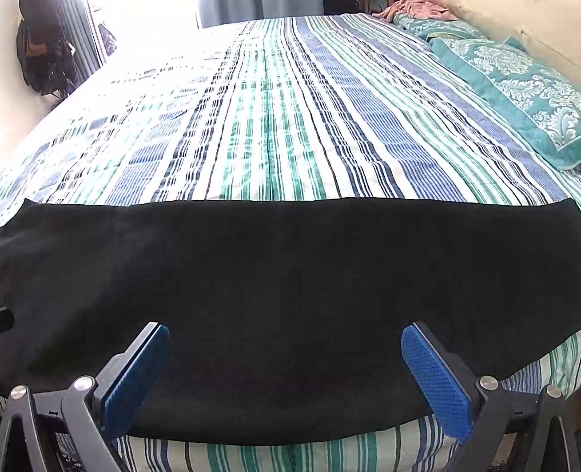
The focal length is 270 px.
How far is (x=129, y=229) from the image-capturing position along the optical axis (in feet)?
0.688

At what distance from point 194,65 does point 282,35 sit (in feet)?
1.377

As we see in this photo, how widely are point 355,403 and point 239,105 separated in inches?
16.63

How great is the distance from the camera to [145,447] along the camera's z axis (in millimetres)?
112

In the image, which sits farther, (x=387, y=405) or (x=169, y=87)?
(x=169, y=87)

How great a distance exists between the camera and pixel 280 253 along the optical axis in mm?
185

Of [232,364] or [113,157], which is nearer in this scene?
[232,364]

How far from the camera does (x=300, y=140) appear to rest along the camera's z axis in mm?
317

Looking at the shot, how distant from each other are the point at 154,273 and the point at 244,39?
101.5 centimetres

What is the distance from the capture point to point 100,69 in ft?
3.246

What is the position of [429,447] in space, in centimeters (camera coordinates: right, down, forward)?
(8.6, 12.8, 11.3)

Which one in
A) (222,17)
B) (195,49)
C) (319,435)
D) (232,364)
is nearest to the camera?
(319,435)

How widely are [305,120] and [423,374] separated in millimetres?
342

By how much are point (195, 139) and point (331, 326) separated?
0.980 feet

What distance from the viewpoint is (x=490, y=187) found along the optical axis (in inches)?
9.49

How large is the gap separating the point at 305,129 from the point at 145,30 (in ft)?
10.927

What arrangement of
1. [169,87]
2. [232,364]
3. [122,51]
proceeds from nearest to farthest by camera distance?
[232,364], [169,87], [122,51]

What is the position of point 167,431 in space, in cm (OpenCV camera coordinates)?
(-7.0, 11.1, 11.5)

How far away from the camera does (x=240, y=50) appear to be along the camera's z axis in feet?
2.311

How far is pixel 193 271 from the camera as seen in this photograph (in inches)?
7.12

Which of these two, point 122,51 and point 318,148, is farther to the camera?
point 122,51

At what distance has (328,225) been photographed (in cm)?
19.6

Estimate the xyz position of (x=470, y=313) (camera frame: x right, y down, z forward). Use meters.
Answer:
(0.119, 0.050, 0.146)
